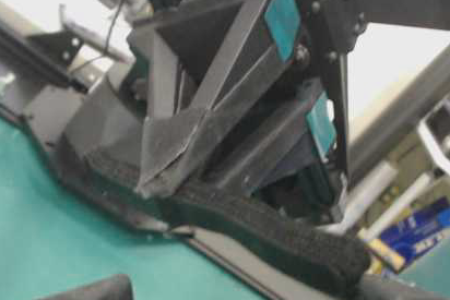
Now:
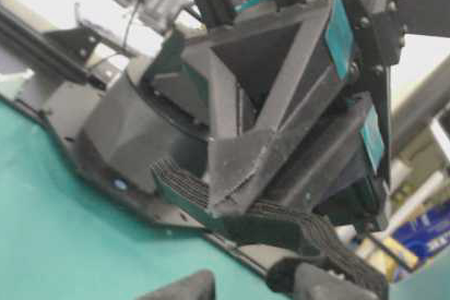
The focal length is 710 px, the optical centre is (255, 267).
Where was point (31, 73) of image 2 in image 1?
[12, 77]
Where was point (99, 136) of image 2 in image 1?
[80, 141]
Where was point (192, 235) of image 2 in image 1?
[174, 240]
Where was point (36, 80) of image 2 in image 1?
[18, 84]
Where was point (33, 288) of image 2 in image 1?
[10, 295]
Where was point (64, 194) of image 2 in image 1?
[44, 200]
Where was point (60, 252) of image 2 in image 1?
[39, 258]
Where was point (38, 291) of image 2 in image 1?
[16, 298]
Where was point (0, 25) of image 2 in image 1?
out of view
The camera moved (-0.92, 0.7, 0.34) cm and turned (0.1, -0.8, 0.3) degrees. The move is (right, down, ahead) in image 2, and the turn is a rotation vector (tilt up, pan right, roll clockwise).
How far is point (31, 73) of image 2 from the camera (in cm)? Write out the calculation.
In image 1: (12, 77)
Lens distortion: small
Corrected for the turn = (12, 77) rotated by (-0.1, 0.8, -0.3) degrees = (22, 80)
Parallax in x = 22 - 31 = -9 px, too small to triangulate
Depth by eye ≈ 71.7 cm
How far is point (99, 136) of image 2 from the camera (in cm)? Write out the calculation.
In image 1: (80, 141)
Lens distortion: small
Corrected for the turn = (80, 141) rotated by (-0.1, 0.8, -0.3) degrees = (90, 144)
Parallax in x = 90 - 99 = -9 px, too small to triangulate
Depth by eye ≈ 69.9 cm
